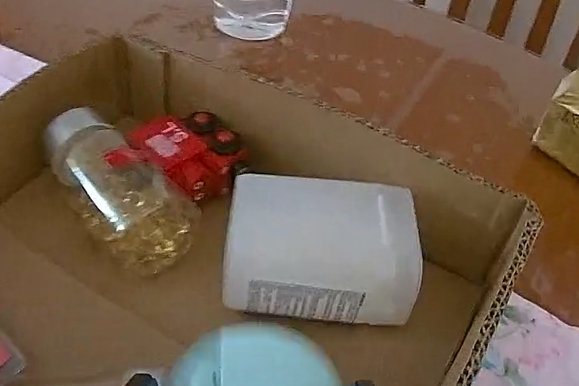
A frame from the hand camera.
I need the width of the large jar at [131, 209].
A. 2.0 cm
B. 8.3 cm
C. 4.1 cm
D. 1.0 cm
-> C
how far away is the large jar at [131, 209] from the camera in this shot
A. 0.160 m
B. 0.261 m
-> B
